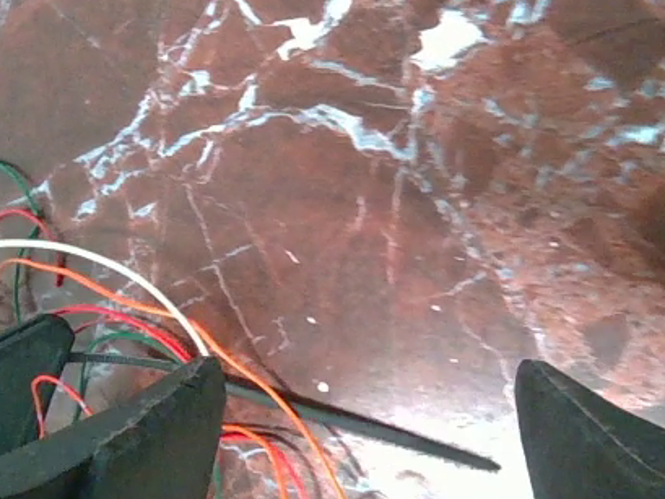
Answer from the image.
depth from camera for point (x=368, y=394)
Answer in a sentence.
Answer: The depth of point (x=368, y=394) is 218 millimeters.
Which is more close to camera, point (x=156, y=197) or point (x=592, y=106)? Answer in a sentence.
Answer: When point (x=156, y=197) and point (x=592, y=106) are compared by distance to the camera, the closer is point (x=592, y=106).
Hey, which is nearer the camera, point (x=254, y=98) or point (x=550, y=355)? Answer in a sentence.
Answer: Of point (x=254, y=98) and point (x=550, y=355), the shallower in depth is point (x=550, y=355).
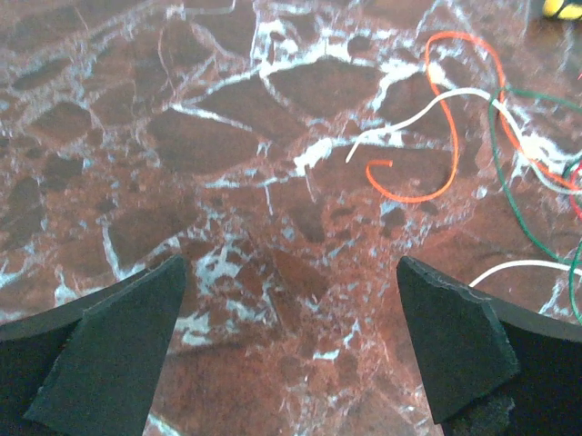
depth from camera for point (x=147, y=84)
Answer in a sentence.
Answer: The depth of point (x=147, y=84) is 244 millimeters.
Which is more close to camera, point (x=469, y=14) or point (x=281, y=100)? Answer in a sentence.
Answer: When point (x=469, y=14) and point (x=281, y=100) are compared by distance to the camera, the closer is point (x=281, y=100).
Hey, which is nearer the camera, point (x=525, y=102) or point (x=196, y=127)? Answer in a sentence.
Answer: Of point (x=525, y=102) and point (x=196, y=127), the shallower in depth is point (x=196, y=127).
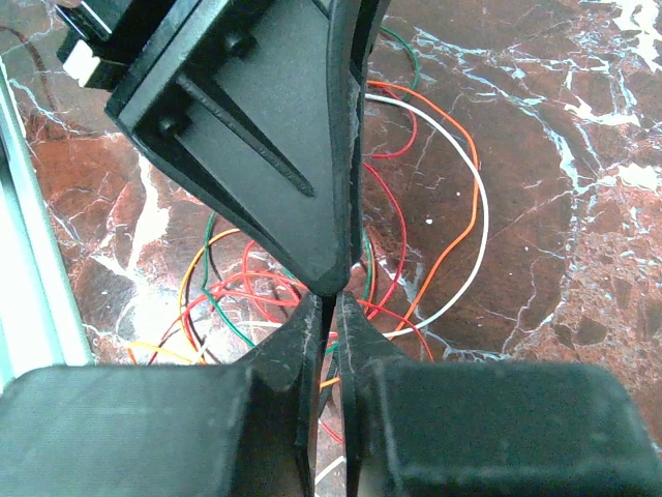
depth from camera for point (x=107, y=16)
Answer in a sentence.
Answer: The depth of point (x=107, y=16) is 98 millimeters.
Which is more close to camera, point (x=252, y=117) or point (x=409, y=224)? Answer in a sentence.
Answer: When point (x=252, y=117) and point (x=409, y=224) are compared by distance to the camera, the closer is point (x=252, y=117).
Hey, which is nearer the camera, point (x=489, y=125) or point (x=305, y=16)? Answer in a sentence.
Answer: Of point (x=489, y=125) and point (x=305, y=16), the shallower in depth is point (x=305, y=16).
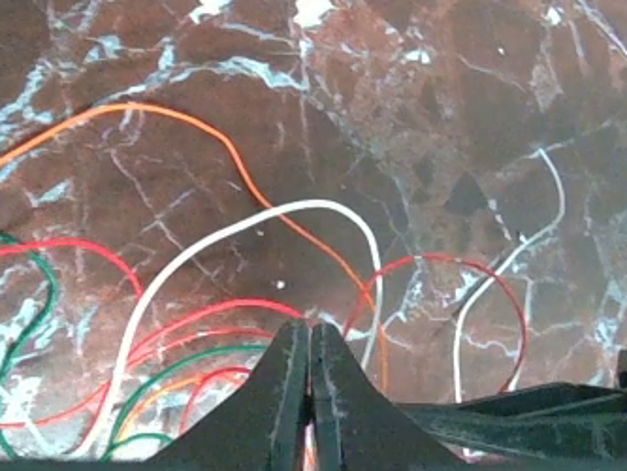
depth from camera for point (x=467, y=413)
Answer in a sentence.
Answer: The depth of point (x=467, y=413) is 222 millimeters.
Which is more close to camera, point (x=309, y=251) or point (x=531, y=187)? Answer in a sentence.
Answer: When point (x=309, y=251) and point (x=531, y=187) are compared by distance to the camera, the closer is point (x=309, y=251).
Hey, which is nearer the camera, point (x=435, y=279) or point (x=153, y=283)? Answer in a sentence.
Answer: Of point (x=435, y=279) and point (x=153, y=283), the shallower in depth is point (x=153, y=283).
